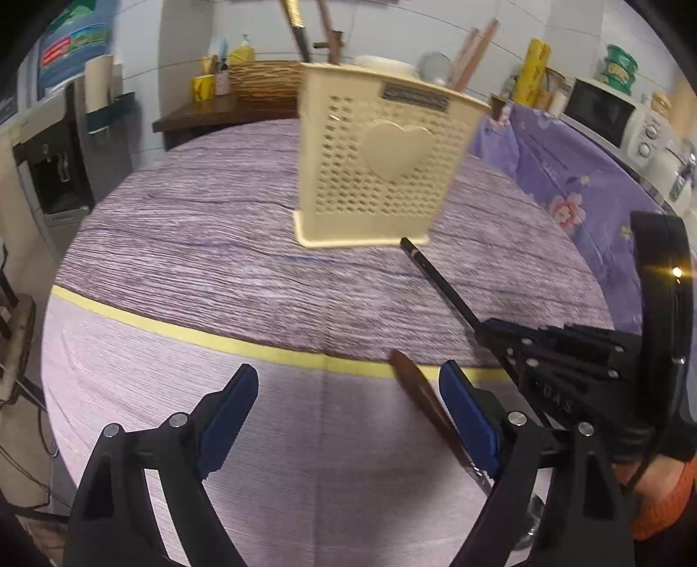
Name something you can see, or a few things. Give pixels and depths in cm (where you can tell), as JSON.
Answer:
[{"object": "wicker basket", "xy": [266, 83], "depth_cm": 54.8}, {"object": "water dispenser", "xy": [52, 166]}, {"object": "cream perforated utensil holder", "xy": [375, 162], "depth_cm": 17.9}, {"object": "purple floral cloth", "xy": [562, 175], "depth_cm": 57.4}, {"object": "round table", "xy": [196, 244], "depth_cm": 21.6}, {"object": "microwave", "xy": [610, 114]}]

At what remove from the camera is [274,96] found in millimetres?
591

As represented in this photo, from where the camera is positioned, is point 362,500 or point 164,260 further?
point 164,260

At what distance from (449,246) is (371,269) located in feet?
0.338

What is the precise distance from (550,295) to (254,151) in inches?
18.10

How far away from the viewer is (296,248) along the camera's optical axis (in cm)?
23.0

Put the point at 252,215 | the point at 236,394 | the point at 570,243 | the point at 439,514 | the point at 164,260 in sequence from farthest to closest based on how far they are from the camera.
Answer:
the point at 570,243 > the point at 252,215 > the point at 164,260 > the point at 439,514 > the point at 236,394

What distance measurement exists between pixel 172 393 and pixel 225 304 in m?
0.076

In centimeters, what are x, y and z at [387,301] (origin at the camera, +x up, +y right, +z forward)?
(-0.7, 3.0, 20.7)

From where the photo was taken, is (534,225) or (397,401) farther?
(534,225)

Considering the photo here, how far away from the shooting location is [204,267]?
0.200 meters

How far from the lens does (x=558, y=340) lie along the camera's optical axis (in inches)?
5.24

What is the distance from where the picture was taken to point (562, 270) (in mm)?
291

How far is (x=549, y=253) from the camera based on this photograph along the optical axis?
31.0cm

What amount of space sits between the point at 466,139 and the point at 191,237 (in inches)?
10.12

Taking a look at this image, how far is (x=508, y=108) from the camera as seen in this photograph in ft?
2.464

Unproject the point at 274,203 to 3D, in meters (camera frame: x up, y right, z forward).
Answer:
(0.096, -0.080, 0.268)

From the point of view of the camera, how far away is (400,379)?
0.163m
